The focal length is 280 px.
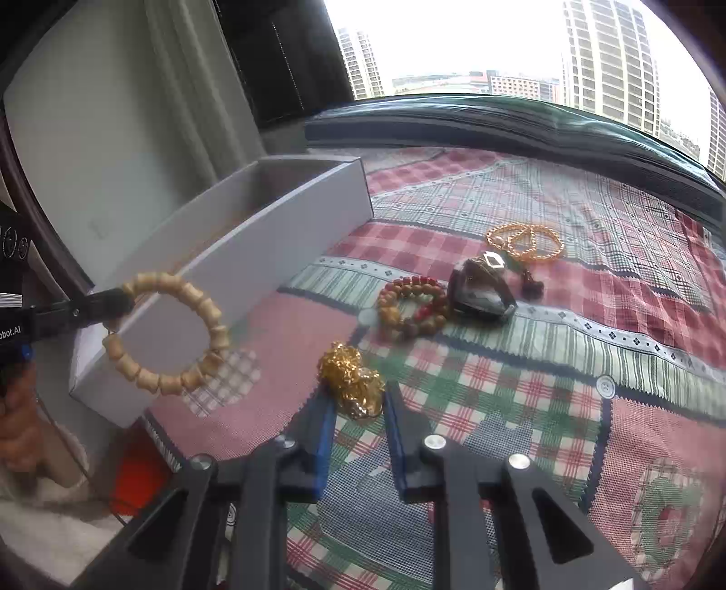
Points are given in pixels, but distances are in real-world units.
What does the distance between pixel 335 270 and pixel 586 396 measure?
307 mm

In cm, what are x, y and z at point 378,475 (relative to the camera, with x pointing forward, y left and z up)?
(18.0, -1.4, -11.9)

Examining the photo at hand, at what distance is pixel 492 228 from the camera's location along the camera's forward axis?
33.6 centimetres

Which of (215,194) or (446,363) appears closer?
(446,363)

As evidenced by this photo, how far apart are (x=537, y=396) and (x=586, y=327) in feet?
0.32

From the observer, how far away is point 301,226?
33.3cm

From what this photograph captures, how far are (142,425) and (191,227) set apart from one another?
397 millimetres

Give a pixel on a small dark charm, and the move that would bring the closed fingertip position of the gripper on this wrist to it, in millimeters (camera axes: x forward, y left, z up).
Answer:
(531, 284), offset (121, -180, 67)

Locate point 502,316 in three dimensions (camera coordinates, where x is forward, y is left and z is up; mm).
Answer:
(232, -132, -3)

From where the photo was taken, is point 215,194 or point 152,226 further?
point 152,226

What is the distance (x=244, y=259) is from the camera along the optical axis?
297 mm

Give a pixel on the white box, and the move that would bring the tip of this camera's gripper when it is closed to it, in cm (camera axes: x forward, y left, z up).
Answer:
[272, 236], offset (18.1, 10.2, 12.7)

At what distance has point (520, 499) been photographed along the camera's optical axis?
49mm

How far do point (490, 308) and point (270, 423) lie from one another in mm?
228

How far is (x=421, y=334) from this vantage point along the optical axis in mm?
257

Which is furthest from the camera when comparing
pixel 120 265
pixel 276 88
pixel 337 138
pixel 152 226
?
pixel 152 226

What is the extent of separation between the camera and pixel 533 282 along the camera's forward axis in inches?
9.89

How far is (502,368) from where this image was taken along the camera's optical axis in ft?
0.69

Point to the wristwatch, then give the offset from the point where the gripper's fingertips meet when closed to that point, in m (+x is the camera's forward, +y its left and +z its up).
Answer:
(483, 291), offset (0.143, -0.131, 0.060)

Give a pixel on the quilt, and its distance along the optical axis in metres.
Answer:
(522, 386), 0.195 metres

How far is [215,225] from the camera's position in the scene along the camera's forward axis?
516mm
